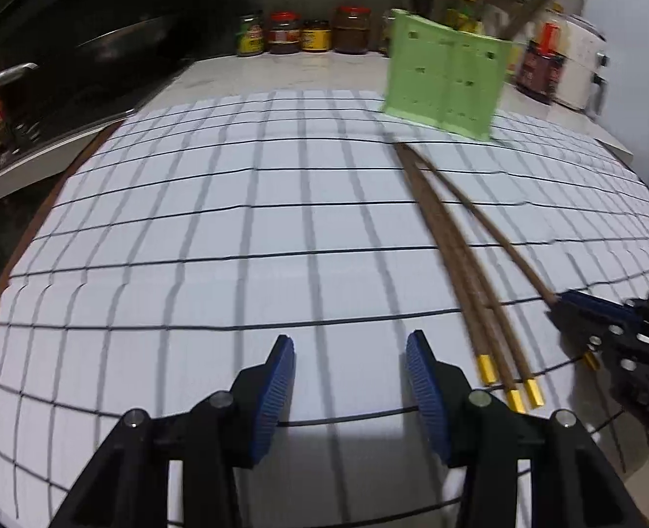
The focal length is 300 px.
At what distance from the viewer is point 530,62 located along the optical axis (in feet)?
1.620

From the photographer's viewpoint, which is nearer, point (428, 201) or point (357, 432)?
point (357, 432)

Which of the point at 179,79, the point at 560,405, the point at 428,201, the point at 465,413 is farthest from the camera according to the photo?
the point at 179,79

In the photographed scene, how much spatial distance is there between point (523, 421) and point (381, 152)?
24.5cm

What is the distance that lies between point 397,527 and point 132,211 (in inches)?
10.26

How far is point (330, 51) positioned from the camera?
0.640 meters

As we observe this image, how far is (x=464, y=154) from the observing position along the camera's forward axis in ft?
0.888

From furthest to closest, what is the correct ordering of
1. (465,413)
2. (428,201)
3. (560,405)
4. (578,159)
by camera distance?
(578,159), (428,201), (560,405), (465,413)

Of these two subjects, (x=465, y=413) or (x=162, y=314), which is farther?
(x=162, y=314)

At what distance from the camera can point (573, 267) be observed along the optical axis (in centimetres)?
17.4

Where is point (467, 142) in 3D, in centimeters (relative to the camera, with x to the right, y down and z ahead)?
(15.4, -13.5, 28.6)

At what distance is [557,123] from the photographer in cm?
44.6

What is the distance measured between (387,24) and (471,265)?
71.8cm

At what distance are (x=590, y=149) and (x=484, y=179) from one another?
0.395 m

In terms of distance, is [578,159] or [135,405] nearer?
[135,405]

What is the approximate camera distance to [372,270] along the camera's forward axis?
16.9 cm

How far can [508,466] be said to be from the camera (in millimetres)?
47

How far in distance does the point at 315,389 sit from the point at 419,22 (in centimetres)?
34.4

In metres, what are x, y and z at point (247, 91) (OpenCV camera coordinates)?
(-0.122, -0.265, 0.402)

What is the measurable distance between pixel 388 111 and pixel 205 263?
0.938ft

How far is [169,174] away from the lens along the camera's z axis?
233 millimetres

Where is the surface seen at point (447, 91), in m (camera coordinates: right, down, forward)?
(0.134, -0.196, 0.280)

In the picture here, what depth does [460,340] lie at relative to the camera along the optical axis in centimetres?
14.0
